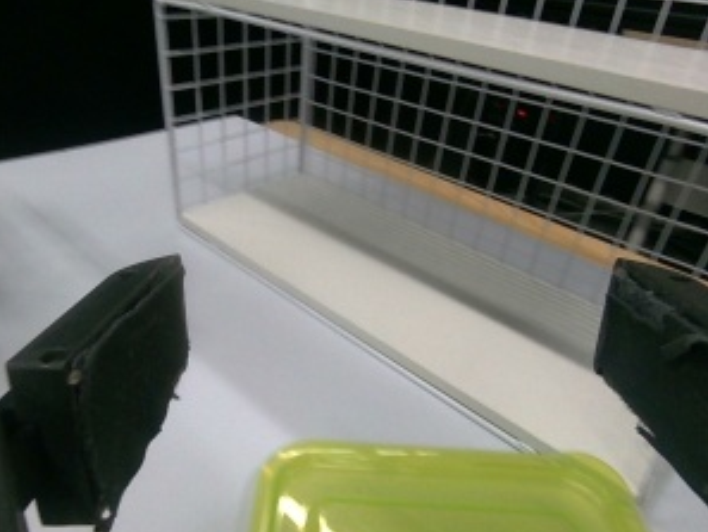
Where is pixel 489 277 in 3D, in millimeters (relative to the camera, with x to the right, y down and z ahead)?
(107, 9, 414)

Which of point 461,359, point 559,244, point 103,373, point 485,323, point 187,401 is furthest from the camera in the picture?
point 559,244

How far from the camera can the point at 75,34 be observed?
2.400 feet

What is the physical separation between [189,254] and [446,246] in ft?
0.716

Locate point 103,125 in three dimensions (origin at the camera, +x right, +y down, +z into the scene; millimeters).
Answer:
(-394, -221, 799)

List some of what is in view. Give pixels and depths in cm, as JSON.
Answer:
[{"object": "box", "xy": [444, 502], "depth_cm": 20.8}]

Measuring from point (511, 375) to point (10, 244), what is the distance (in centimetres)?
39.9

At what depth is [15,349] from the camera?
0.319 meters

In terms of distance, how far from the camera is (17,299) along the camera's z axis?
35.9 centimetres

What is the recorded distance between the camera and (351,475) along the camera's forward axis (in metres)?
0.210

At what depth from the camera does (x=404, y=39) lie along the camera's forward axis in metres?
0.260

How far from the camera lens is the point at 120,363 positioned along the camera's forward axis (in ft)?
0.230

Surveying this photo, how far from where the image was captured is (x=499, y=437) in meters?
0.296

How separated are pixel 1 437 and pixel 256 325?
30.6 centimetres

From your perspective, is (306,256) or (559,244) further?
(559,244)

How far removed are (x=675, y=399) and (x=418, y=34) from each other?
0.736 feet

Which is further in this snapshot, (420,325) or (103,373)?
(420,325)

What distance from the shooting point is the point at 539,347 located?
1.134 ft
